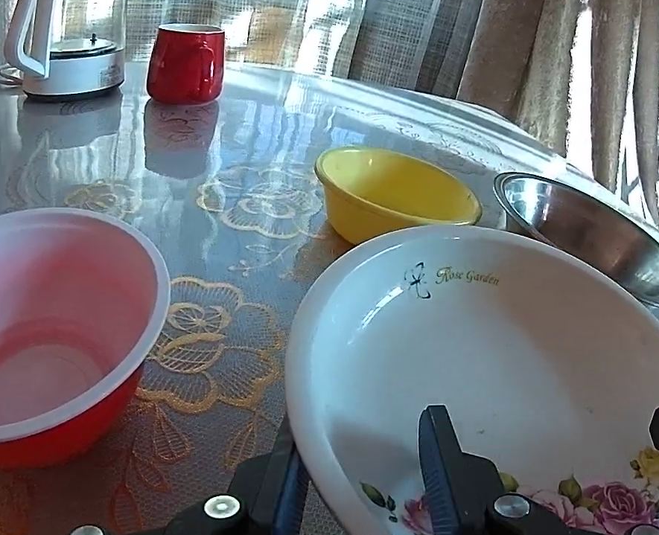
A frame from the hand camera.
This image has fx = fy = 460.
Which is closer to where the photo was taken from, the spot at pixel column 499, row 52 or the spot at pixel column 400, row 415?
1: the spot at pixel column 499, row 52
2: the spot at pixel column 400, row 415
2
For the spot at pixel column 472, row 221 and the spot at pixel column 30, row 272, whose distance to the camera is larger?
1: the spot at pixel column 30, row 272
2: the spot at pixel column 472, row 221
2
Estimate depth: the spot at pixel column 490, row 390.
1: 14.7 cm
2: 28.2 cm
1
